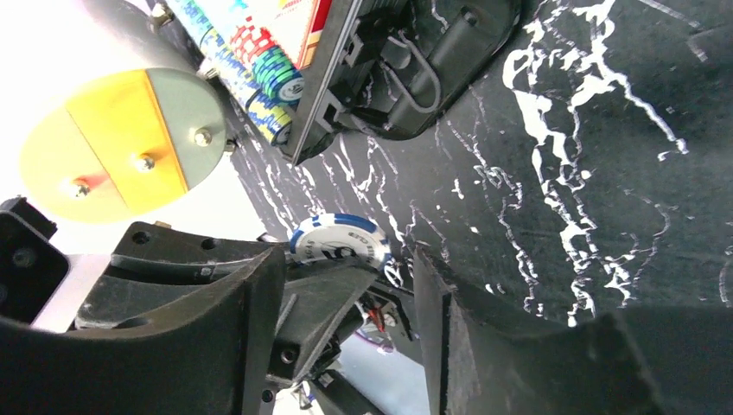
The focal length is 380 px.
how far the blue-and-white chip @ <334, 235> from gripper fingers 0.013 meters away.
